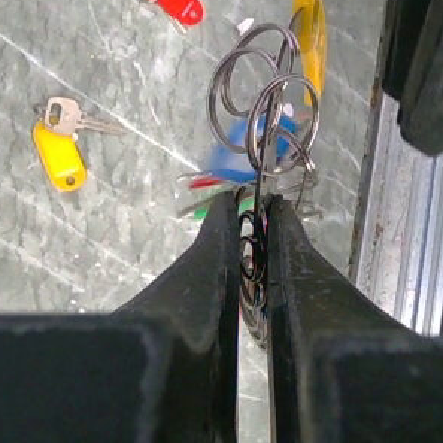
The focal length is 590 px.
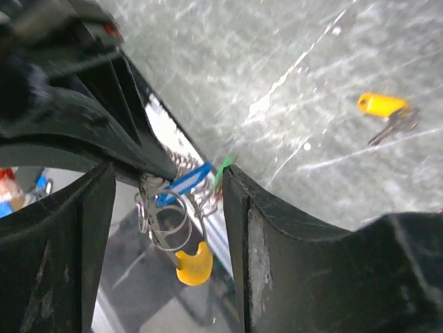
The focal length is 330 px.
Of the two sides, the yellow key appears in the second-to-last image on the left.
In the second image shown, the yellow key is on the right.
